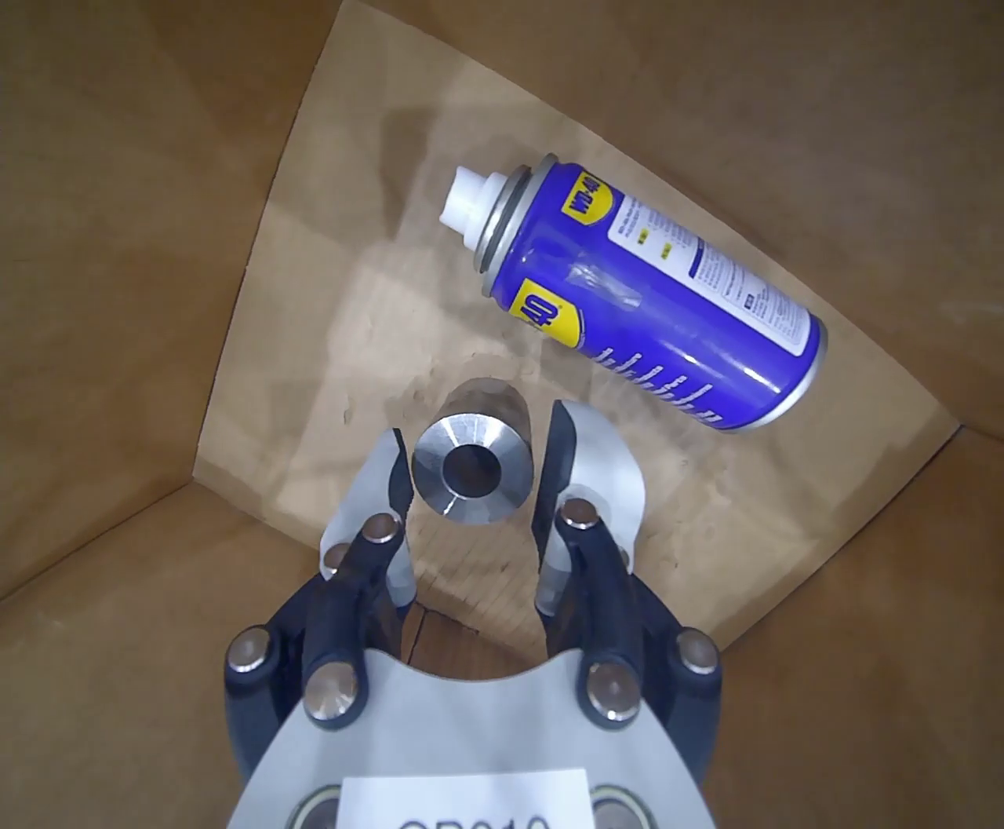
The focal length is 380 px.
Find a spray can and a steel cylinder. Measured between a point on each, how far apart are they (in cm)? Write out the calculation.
Spray can: pixel (652, 304), depth ≈ 10.8 cm
Steel cylinder: pixel (469, 468), depth ≈ 10.7 cm
Gap across the image ≈ 7.0 cm
Depth gap = 10.8 − 10.7 = 0.1 cm
Distance = √(gap across the image² + depth gap²) = √(7.0² + 0.1²) = 7.0 cm
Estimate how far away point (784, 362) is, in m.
0.107
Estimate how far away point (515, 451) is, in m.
0.104
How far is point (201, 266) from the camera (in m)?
0.130
